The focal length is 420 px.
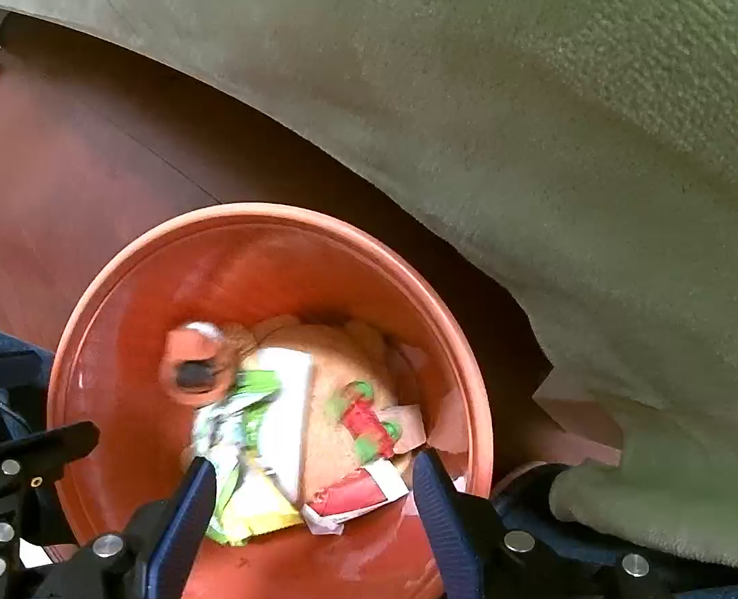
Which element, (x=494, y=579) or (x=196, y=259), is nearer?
(x=494, y=579)

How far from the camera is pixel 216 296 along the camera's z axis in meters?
0.251

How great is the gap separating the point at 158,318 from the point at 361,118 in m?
0.171

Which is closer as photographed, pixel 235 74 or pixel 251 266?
pixel 235 74

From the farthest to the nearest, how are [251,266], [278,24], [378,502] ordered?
[378,502] → [251,266] → [278,24]

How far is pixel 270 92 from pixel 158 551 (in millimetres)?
199

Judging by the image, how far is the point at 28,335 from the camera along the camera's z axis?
1.631 feet

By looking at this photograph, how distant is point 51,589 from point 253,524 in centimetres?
21.2

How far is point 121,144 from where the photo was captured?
529 mm

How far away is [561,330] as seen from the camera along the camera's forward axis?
0.162m

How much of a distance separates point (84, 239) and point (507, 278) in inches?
22.92

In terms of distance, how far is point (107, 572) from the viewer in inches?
2.08

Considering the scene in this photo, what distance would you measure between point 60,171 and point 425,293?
0.712 metres

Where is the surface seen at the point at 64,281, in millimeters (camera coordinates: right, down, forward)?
(-446, -44, 500)

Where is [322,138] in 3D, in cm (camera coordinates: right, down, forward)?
(-2.1, -8.2, 19.9)

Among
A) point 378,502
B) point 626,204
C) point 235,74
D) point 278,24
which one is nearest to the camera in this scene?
point 626,204

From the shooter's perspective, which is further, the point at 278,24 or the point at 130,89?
the point at 130,89

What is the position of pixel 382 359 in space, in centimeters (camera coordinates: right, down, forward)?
(1.1, 4.5, 31.3)

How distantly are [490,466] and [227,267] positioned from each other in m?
0.172

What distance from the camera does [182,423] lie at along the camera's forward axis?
0.268m

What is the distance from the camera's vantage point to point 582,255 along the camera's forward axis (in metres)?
0.116

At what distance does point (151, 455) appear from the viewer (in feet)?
0.799

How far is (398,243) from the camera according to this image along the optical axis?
0.426m
